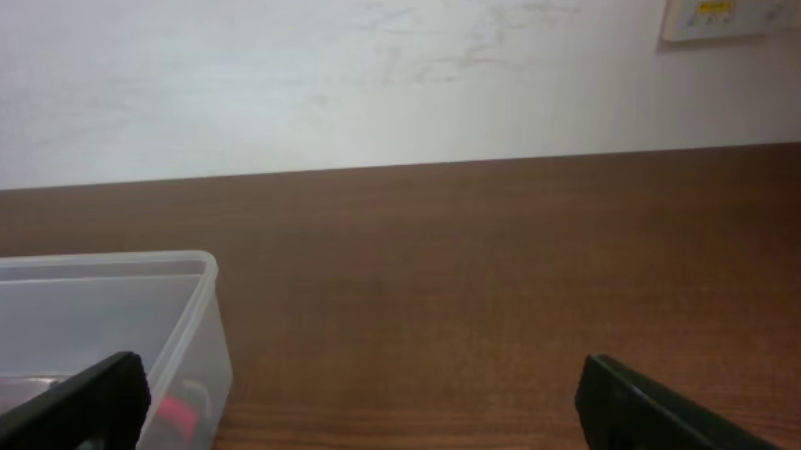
### Is the container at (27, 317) within a radius of 5 inches around the gripper fingertips? Answer yes or no.
no

